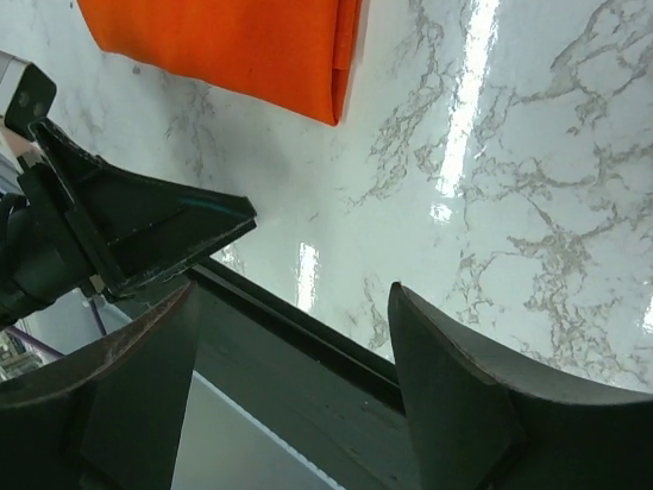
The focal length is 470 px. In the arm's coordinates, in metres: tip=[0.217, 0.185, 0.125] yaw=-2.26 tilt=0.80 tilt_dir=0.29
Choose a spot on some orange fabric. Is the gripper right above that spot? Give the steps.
Orange fabric: at (257, 22)
Where the gripper would land: (448, 194)
Offset right in the image ≈ -0.108 m
Offset up in the image ≈ 0.077 m
Image right, in the arm's axes = (cos(yaw), sin(yaw)) = (cos(-2.26), sin(-2.26)) = (-0.636, -0.772)
Image up, in the arm's axes = (-sin(yaw), cos(yaw)) = (0.772, -0.636)
Move = offset right * image right + offset up * image up = -0.108 * (-0.636, -0.772) + 0.077 * (0.772, -0.636) = (0.128, 0.034) m
New position = tip + move = (0.217, 0.185) + (0.128, 0.034) = (0.345, 0.219) m
Length of the move = sqrt(0.128^2 + 0.034^2) = 0.132 m
Lined up (within 0.02 m)? 0.132 >= 0.02, so no
